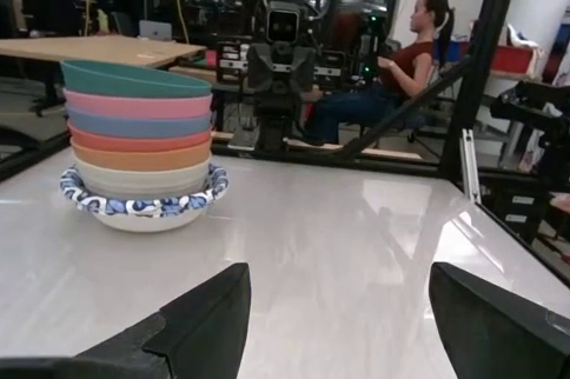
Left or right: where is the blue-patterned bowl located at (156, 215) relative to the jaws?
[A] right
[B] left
[B] left
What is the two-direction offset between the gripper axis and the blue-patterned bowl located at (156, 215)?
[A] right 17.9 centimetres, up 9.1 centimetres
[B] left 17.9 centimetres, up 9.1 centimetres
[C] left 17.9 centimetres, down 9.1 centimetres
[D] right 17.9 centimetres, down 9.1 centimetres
[C] left 17.9 centimetres, down 9.1 centimetres
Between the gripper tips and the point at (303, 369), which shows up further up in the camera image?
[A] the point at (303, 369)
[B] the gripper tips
[B] the gripper tips
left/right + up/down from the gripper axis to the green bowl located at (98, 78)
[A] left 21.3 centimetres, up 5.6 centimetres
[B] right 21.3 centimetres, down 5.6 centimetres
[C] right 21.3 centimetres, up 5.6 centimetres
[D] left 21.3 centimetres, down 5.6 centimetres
[A] left 21.3 centimetres, up 5.6 centimetres
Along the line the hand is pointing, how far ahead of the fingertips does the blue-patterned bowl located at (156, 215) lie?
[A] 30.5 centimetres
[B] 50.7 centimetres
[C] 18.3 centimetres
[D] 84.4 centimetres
[A] 30.5 centimetres
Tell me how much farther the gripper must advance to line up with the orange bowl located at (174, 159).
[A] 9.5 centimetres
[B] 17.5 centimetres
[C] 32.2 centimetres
[C] 32.2 centimetres
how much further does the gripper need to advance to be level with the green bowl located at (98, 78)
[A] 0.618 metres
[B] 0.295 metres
[B] 0.295 metres
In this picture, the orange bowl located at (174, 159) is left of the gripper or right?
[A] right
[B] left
[B] left
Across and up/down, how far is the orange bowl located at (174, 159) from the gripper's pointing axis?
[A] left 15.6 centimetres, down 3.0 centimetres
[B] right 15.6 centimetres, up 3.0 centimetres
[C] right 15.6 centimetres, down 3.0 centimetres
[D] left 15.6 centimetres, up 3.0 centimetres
[A] left 15.6 centimetres, down 3.0 centimetres
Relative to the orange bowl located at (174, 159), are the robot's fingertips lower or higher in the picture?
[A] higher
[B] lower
[B] lower
